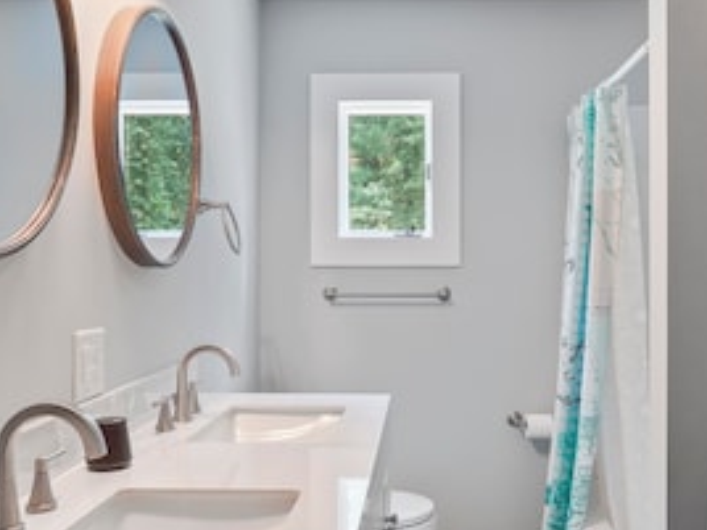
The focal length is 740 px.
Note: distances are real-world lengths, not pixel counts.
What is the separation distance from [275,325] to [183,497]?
1.75 m

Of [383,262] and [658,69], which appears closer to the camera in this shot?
[658,69]

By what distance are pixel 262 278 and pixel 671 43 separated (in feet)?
6.29

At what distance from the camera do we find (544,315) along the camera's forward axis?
112 inches

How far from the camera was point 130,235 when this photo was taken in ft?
5.23

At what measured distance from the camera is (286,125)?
9.82 ft

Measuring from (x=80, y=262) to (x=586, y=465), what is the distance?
160 cm

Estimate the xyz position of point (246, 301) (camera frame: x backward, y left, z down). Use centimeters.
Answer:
(-277, 38, 14)

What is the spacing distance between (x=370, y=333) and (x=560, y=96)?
121cm

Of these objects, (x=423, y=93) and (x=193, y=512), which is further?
(x=423, y=93)

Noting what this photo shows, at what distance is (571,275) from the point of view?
2369 millimetres

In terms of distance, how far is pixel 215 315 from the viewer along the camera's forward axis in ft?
7.69

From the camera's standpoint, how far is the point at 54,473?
1.28 m

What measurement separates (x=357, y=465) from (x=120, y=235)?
2.31 feet

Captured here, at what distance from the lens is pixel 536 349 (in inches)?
113

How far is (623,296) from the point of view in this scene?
2122 millimetres

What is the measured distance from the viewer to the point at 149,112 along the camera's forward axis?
172 cm

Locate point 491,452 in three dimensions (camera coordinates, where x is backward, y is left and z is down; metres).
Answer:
(-2.87, -0.56, 0.75)

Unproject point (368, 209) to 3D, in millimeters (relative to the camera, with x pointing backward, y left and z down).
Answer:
(-2959, -71, -215)

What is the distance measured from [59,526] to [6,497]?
8 centimetres

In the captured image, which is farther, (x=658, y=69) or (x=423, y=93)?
(x=423, y=93)
